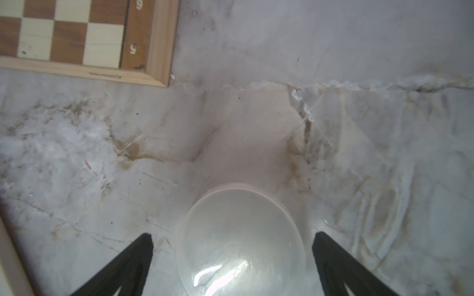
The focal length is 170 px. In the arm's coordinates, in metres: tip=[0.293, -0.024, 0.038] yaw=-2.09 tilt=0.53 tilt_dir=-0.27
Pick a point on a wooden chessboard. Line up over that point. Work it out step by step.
Wooden chessboard: pixel (68, 37)
Where the gripper would land: (238, 226)
Gap right in the picture ≈ -0.108 m
Gap up in the picture ≈ 0.116 m
Picture right, in the arm's axes = (cos(yaw), sin(yaw)) = (cos(-2.09), sin(-2.09)) = (-0.496, -0.868)
Picture up, in the arm's axes = (-sin(yaw), cos(yaw)) = (0.868, -0.496)
Move = gap right · picture right + gap up · picture up = -0.108 · (-0.496, -0.868) + 0.116 · (0.868, -0.496) = (0.154, 0.036) m
Target = tip + move = (0.293, -0.024) + (0.154, 0.036) = (0.447, 0.012) m
Length of the move = √(0.154² + 0.036²) = 0.158 m
Lined up to begin with (within 0.02 m)? 0.158 ≥ 0.02, so no
